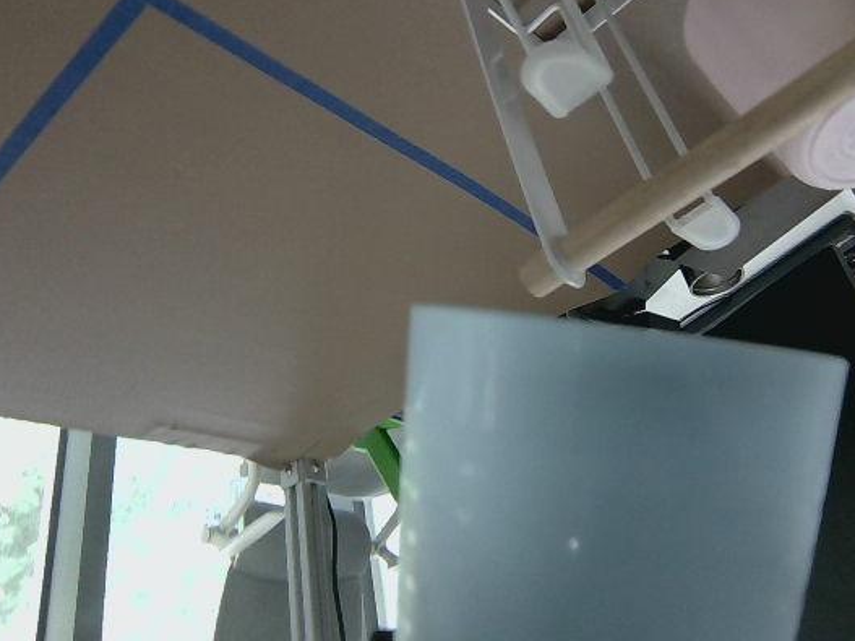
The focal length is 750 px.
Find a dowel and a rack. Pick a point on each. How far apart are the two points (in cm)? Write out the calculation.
Dowel: pixel (766, 130), depth ≈ 21.5 cm
Rack: pixel (565, 80), depth ≈ 20.4 cm
Difference in the image plane ≈ 6.0 cm
Depth difference = 21.5 - 20.4 = 1.1 cm
Distance = √(difference in the image plane² + depth difference²) = √(6.0² + 1.1²) = 6.1 cm
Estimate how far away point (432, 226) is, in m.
0.50
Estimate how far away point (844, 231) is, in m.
0.80
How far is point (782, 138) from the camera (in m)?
0.22
